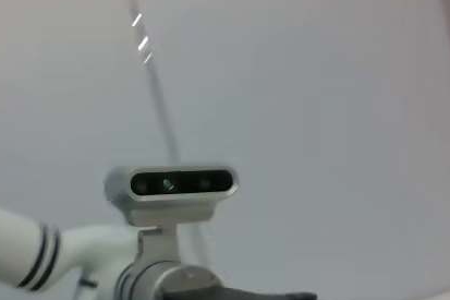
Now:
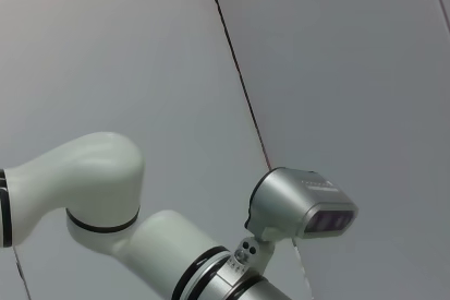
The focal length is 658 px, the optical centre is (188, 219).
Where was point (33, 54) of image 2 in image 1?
out of view
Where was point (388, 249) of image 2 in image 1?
out of view
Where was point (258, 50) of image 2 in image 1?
out of view
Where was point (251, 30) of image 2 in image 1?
out of view
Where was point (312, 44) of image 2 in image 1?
out of view
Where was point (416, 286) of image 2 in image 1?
out of view
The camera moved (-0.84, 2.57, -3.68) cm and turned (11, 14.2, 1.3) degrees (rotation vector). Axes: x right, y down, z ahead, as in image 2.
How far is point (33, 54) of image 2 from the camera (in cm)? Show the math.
Match in image 1: out of view, so can't triangulate
Depth ≈ 91.0 cm
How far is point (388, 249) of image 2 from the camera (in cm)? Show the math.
Match in image 1: out of view, so can't triangulate
Depth ≈ 82.0 cm
